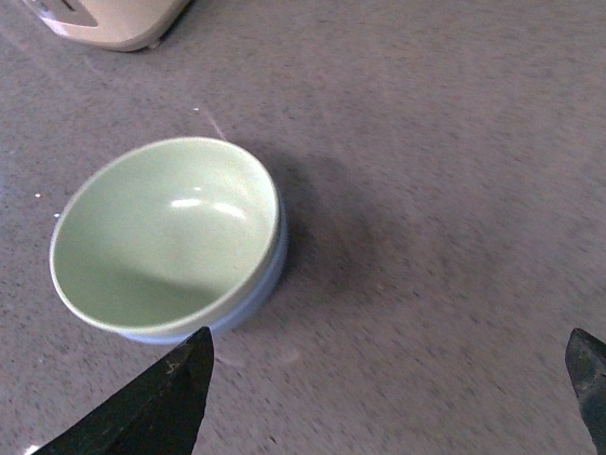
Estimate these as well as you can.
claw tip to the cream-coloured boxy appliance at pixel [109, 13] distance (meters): 0.434
